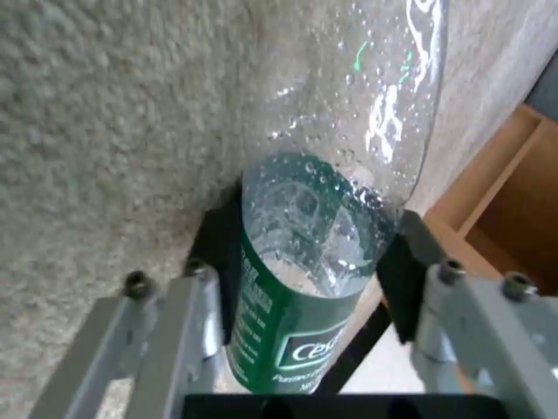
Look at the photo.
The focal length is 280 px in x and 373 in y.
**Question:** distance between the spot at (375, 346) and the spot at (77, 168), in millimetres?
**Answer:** 808 millimetres

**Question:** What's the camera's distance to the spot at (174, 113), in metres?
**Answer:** 0.089 metres

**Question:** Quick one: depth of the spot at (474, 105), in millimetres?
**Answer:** 324 millimetres

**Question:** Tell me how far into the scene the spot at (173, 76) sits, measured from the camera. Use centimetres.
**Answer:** 8.3 centimetres

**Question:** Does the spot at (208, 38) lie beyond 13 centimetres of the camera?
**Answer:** no

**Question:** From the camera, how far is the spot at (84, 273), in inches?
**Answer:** 3.8 inches

